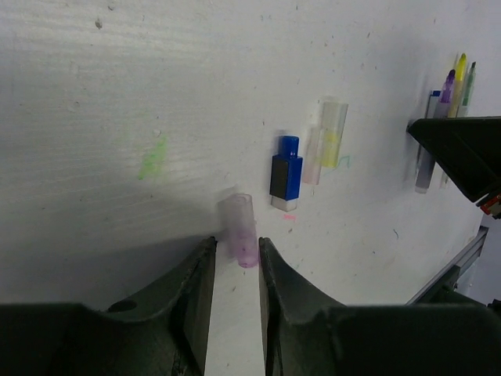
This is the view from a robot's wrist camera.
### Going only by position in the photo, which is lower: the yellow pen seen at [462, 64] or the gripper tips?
the gripper tips

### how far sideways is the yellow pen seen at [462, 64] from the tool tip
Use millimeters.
214 millimeters right

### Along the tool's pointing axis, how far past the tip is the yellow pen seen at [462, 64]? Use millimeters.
209 millimeters

